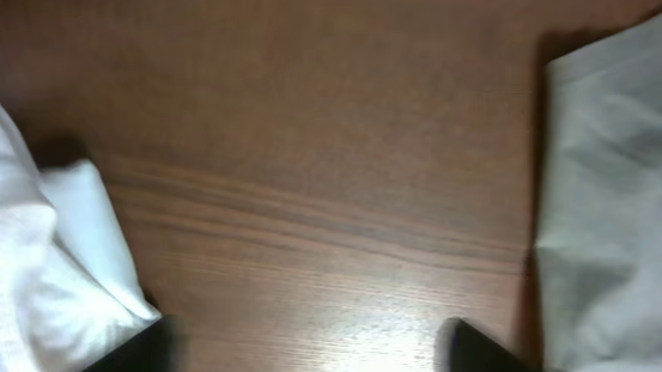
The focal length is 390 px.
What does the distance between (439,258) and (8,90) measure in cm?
27.8

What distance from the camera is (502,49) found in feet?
0.857

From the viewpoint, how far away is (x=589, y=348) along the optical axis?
27.1 cm

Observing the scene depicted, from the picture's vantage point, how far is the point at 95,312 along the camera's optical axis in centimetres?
21.1

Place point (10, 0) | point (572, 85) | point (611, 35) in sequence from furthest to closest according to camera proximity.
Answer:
point (611, 35) → point (572, 85) → point (10, 0)

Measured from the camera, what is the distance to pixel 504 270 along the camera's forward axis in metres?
0.290

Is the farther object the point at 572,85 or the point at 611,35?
the point at 611,35

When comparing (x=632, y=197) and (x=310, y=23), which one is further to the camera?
(x=632, y=197)

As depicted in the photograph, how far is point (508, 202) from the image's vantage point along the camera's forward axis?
11.07 inches

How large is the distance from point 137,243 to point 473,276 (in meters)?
0.228

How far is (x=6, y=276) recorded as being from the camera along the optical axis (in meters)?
0.158

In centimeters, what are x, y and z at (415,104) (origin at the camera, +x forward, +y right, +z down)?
(25.3, 5.4, -5.2)

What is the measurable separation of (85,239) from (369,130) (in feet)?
0.578

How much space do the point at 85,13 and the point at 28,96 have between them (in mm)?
54

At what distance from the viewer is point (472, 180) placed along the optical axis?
0.890 feet

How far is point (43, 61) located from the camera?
198mm

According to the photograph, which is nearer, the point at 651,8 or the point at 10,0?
the point at 10,0

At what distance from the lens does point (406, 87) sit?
250 millimetres

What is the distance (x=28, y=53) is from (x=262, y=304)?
0.638 ft

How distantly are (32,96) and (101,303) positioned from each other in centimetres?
11.9

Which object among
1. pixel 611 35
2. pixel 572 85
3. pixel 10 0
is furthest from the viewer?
pixel 611 35

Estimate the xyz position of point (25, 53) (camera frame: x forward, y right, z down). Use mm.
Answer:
(195, -160, -70)

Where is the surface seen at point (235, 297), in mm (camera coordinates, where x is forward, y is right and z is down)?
(245, -62, 71)
